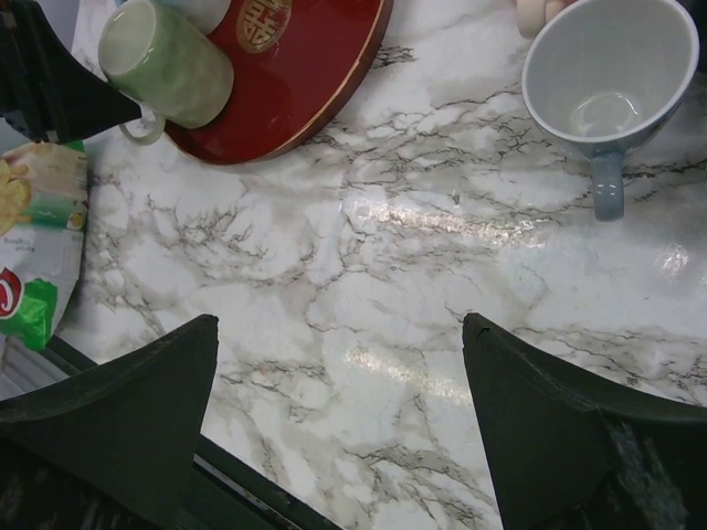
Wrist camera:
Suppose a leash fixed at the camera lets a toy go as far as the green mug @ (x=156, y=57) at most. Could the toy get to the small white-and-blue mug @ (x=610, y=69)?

yes

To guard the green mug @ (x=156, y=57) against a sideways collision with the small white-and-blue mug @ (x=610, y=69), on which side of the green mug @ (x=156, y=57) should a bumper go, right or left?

right

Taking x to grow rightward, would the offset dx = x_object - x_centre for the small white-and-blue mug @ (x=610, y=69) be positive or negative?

positive

